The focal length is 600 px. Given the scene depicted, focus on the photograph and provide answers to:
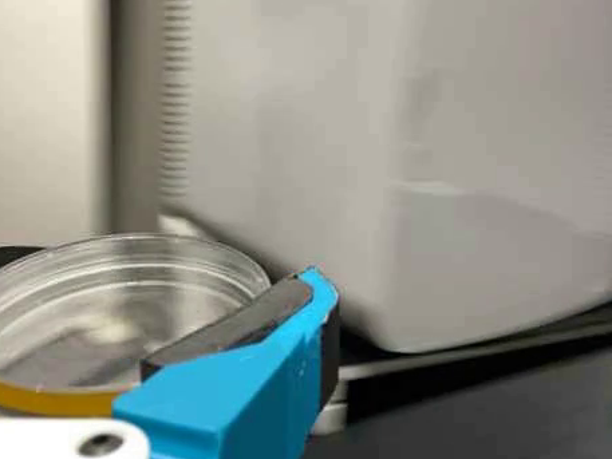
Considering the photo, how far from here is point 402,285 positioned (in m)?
0.35

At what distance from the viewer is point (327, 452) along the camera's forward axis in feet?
0.88

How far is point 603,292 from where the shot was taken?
1.459 ft

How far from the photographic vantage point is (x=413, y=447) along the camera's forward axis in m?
0.28

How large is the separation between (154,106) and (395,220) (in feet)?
0.47

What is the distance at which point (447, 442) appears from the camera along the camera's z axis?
0.917ft

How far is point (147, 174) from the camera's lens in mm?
311

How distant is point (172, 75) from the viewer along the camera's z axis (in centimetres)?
30.3

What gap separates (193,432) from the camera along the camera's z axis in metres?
0.08

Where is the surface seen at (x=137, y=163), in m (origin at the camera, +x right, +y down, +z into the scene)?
(-0.087, -0.034, 0.311)

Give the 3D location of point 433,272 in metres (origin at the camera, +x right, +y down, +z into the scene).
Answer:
(0.075, 0.025, 0.356)

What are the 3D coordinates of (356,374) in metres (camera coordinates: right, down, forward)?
(0.030, 0.086, 0.358)

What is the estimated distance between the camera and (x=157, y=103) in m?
0.30
